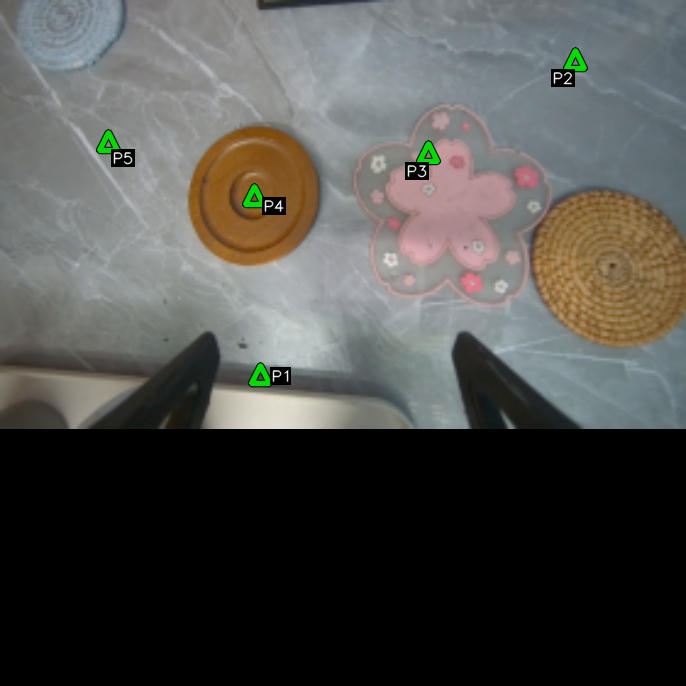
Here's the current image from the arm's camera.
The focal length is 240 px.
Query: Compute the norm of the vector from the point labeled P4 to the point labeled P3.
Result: It comes to 15.1 cm.
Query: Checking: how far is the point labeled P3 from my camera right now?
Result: Roughly 20.3 cm.
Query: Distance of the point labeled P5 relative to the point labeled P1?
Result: About 24.0 cm apart.
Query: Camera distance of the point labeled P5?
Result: About 22.6 cm from the camera.
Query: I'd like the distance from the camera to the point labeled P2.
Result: The point labeled P2 sits about 20.5 cm away.
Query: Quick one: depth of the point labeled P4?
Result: Close to 20.6 cm.
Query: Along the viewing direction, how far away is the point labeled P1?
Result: Looks like 19.2 cm.
